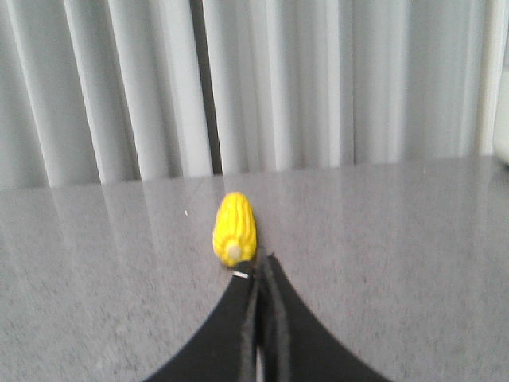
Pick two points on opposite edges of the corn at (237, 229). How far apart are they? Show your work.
Physical span ≈ 4.8 cm
Endpoints: (214, 229), (255, 229)
Span in pixels = 255 - 214 = 41 px
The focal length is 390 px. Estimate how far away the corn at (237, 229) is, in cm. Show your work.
Distance = focal length * physical span / span in pixels = 390 * 4.8 / 41 = 45.7 cm
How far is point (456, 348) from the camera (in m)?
0.297
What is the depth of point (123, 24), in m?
0.727
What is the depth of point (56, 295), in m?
0.417
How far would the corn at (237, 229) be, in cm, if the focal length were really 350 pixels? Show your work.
Distance = focal length * physical span / span in pixels = 350 * 4.8 / 41 = 41.0 cm
